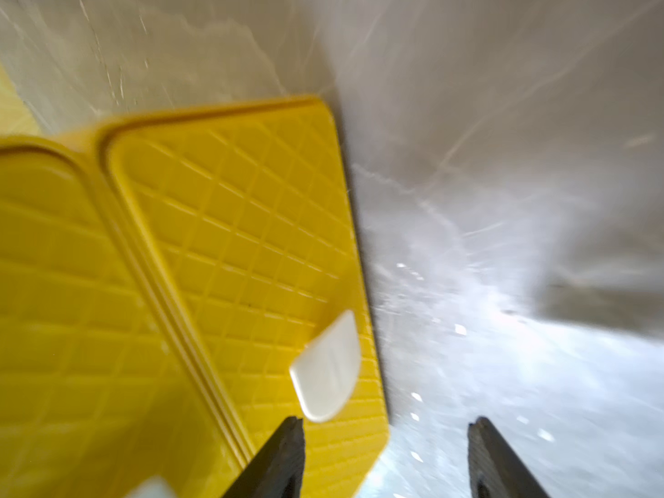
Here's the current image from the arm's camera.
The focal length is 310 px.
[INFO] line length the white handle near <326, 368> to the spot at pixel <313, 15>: 0.124 meters.
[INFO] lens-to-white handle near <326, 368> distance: 0.126 meters.
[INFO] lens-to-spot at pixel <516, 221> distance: 0.089 meters.
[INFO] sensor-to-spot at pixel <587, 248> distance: 0.077 meters.
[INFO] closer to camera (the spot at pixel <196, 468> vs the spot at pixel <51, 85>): The spot at pixel <196, 468>.
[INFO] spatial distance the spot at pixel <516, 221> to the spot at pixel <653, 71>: 0.044 meters.
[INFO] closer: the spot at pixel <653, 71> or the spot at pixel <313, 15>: The spot at pixel <653, 71>.
